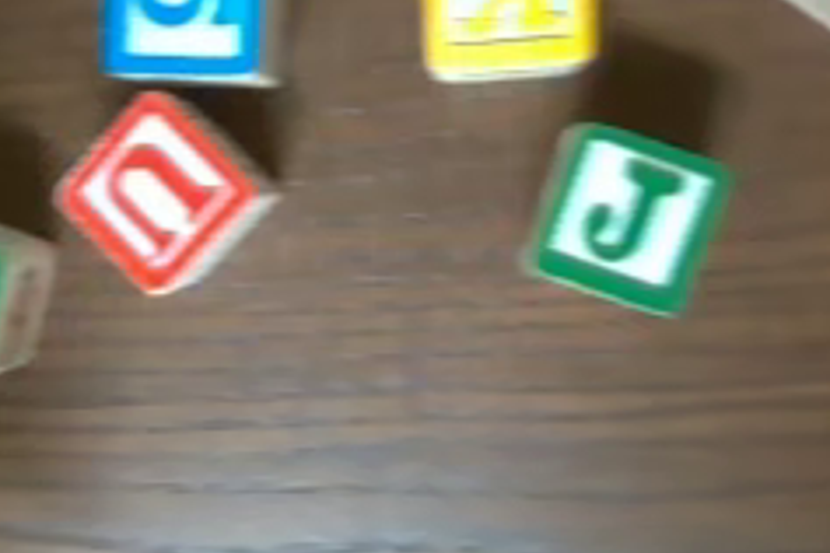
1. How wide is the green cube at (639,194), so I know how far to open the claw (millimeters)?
About 32 millimeters.
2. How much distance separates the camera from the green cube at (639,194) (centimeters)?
About 21.4 centimeters.
